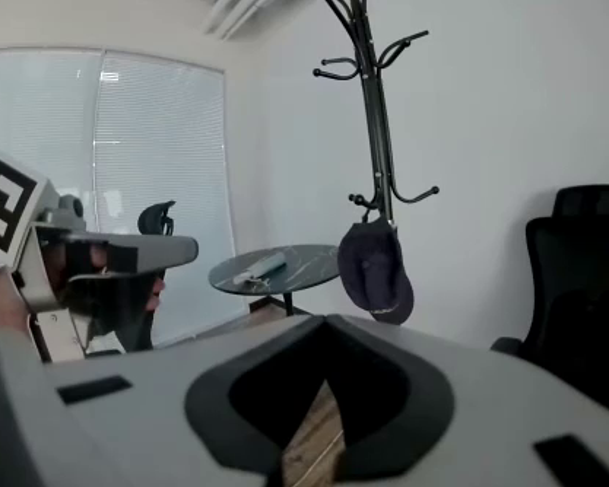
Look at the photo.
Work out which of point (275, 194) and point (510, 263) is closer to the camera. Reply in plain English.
Point (510, 263) is nearer the lens.
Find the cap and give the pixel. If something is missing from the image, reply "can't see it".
(376, 270)
